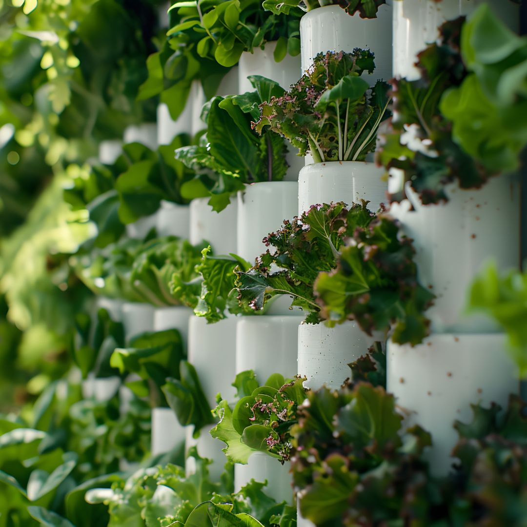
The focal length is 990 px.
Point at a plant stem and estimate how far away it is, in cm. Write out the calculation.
Location: (372, 130)
Edge pixels: (354, 160), (391, 98)
Span in pixels = sqrt((391 - 354)^2 + (160 - 98)^2) = 72 px
Physical span: about 7.6 cm
Distance from the camera = focal length * physical span / span in pixels = 990 * 7.6 / 72 = 104.5 cm
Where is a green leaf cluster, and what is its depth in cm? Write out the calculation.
Location: (376, 283)
Edge pixels: (352, 209), (404, 342)
Span in pixels = sqrt((404 - 352)^2 + (342 - 209)^2) = 143 px
Physical span: about 12.6 cm
Distance from the camera = focal length * physical span / span in pixels = 990 * 12.6 / 143 = 87.2 cm
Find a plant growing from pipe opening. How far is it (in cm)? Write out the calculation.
Location: (330, 108)
Edge pixels: (258, 132), (385, 83)
Span in pixels = sqrt((385 - 258)^2 + (132 - 83)^2) = 136 px
Physical span: about 14.0 cm
Distance from the camera = focal length * physical span / span in pixels = 990 * 14.0 / 136 = 101.9 cm
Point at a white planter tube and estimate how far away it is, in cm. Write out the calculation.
Location: (462, 246)
Edge pixels: (436, 331), (491, 178)
Span in pixels = sqrt((491 - 436)^2 + (331 - 178)^2) = 163 px
Physical span: about 14.2 cm
Distance from the camera = focal length * physical span / span in pixels = 990 * 14.2 / 163 = 86.2 cm
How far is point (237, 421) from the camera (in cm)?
110.7
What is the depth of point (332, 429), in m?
0.891
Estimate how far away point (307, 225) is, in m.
1.046
